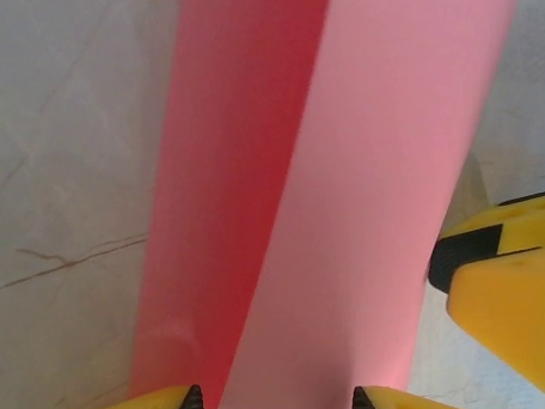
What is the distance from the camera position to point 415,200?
0.131 meters

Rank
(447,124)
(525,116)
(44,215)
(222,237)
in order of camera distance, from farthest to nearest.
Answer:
(525,116)
(447,124)
(222,237)
(44,215)

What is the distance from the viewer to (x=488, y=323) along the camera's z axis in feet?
0.366

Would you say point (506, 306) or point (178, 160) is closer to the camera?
point (178, 160)

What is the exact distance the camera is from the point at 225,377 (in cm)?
10.4

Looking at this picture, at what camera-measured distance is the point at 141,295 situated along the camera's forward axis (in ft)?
0.272

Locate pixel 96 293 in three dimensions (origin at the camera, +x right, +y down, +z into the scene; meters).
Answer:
(-0.029, 0.015, 0.077)

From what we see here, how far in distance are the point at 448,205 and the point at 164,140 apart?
0.100 metres

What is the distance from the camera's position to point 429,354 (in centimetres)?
17.4

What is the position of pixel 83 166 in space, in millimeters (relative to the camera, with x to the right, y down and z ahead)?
(-28, -6, 70)

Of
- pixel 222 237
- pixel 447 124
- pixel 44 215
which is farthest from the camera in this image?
pixel 447 124

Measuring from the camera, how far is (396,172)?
0.121m

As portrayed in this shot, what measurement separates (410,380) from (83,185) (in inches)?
5.66

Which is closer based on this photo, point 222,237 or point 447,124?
point 222,237

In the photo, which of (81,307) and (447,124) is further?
(447,124)

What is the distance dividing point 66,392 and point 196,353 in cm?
2.6

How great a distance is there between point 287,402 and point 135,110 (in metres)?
0.085

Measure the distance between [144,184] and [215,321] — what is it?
3.4 cm

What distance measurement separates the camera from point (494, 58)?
136 millimetres

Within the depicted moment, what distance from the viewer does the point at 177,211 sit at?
8.2cm

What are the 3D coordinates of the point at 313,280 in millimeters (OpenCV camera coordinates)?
(10, 18, 113)

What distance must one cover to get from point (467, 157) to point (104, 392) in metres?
0.120

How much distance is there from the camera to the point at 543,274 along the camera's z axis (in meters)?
0.101
